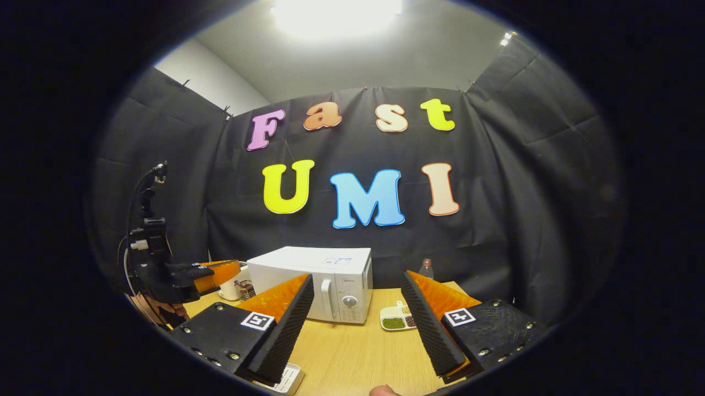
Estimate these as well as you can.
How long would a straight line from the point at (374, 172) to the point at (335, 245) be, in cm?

~44.6 cm

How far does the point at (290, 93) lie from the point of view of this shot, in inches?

~80.7 in

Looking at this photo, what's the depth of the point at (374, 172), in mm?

~858 mm

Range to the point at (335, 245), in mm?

~822 mm

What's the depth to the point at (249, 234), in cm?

~86.9 cm

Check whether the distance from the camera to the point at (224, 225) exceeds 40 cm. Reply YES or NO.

YES

